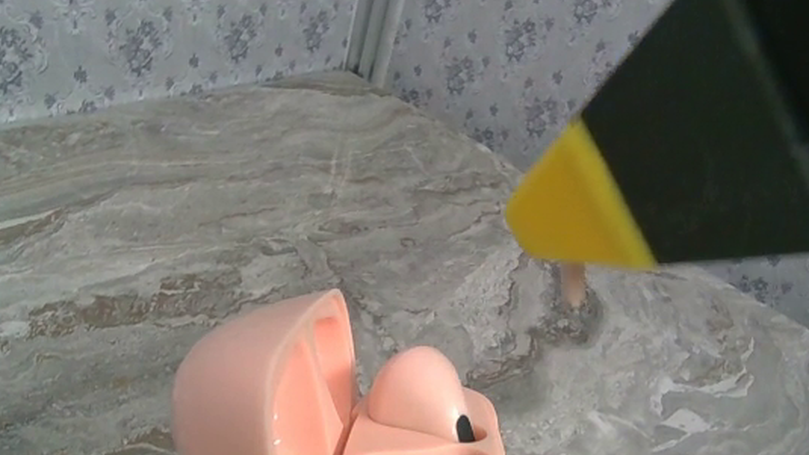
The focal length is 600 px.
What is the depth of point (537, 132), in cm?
68.6
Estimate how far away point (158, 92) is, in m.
0.562
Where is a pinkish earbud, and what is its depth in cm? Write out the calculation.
Position in the image: (416, 393)
Endpoints: (375, 378), (465, 399)
Size in the image = √((465 − 375)² + (399 − 378)²) = 92 px
Physical size ≈ 1.2 cm
Distance from the camera = focal length × physical size ÷ size in the image = 600 × 1.2 ÷ 92 = 7.8 cm
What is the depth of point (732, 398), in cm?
42.3
